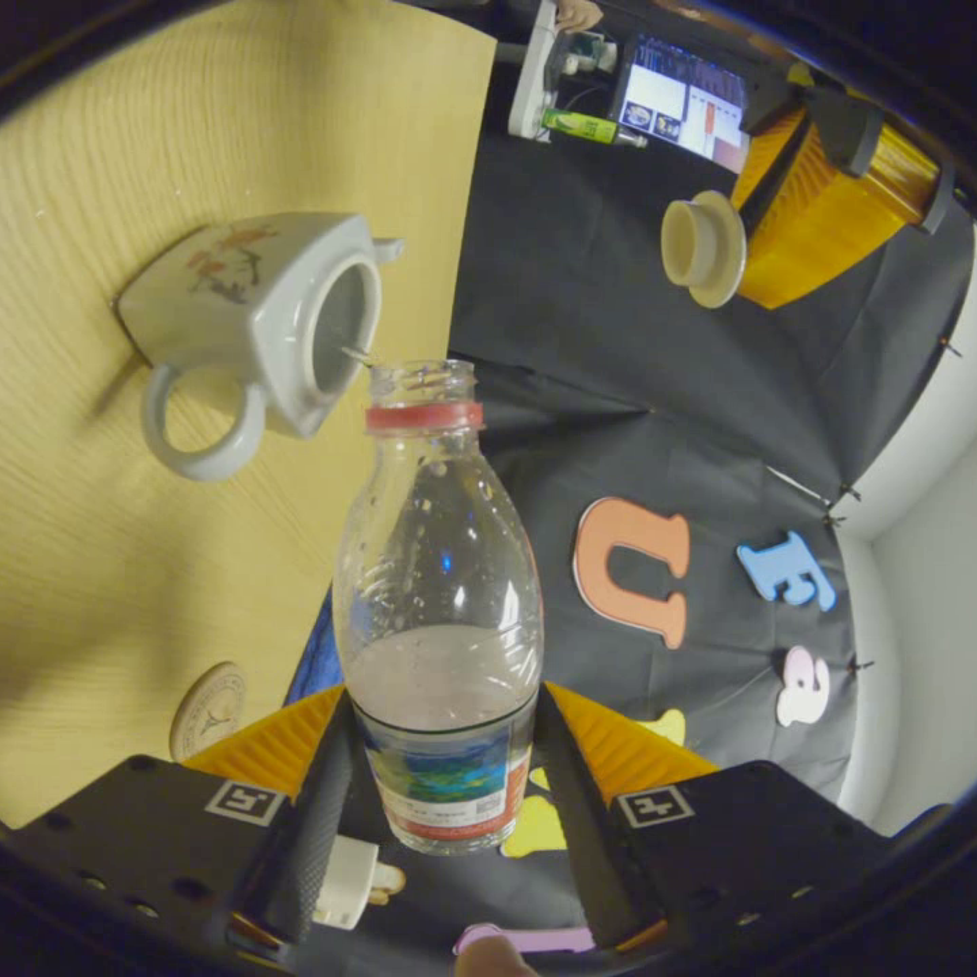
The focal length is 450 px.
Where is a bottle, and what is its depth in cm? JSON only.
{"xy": [437, 599], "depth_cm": 10.3}
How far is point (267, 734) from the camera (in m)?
0.104
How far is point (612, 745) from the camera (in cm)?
9.9
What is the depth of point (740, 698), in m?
0.663
